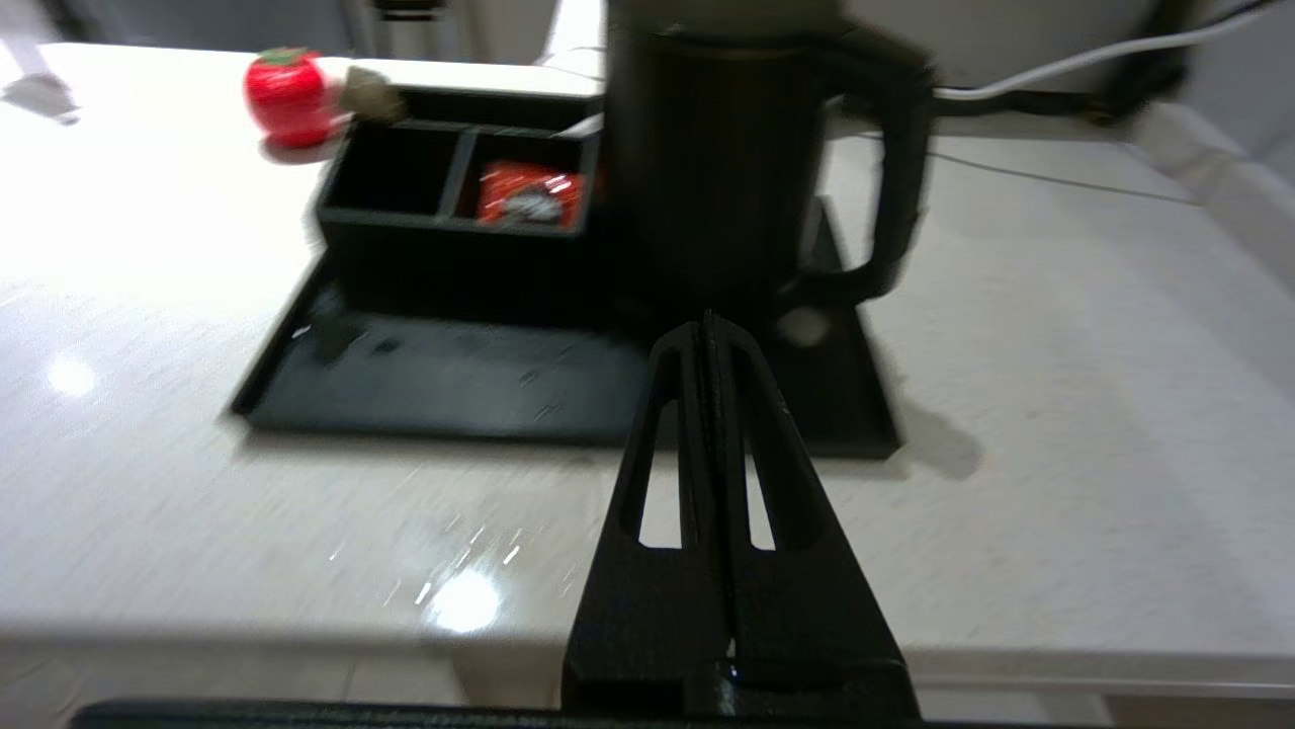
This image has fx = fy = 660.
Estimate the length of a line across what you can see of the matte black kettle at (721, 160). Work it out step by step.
True size ≈ 15.3 cm
Endpoints: (606, 160), (925, 160)
Size in pixels = 925 − 606 = 319 px
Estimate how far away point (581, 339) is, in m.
0.399
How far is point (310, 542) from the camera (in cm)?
30.1
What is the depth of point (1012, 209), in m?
0.513
